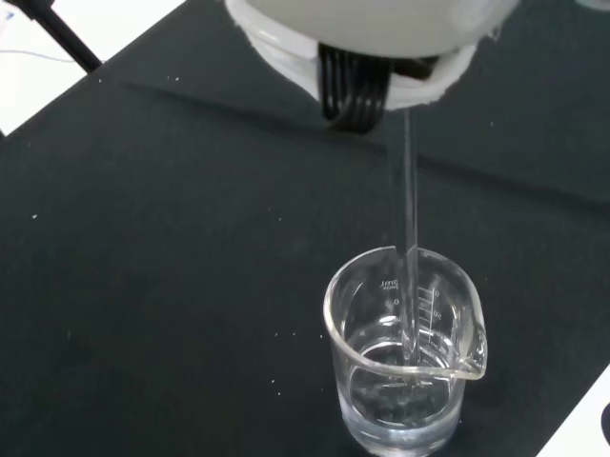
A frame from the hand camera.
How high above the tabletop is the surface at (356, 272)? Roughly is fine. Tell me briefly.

It's 91 mm up.

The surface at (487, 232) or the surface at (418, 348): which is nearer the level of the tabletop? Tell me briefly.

It's the surface at (487, 232).

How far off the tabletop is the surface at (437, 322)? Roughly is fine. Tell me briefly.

Its height is 52 mm.

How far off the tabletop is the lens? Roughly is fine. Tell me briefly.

The camera is at 310 mm.

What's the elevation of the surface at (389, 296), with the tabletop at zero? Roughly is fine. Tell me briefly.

It's 64 mm up.

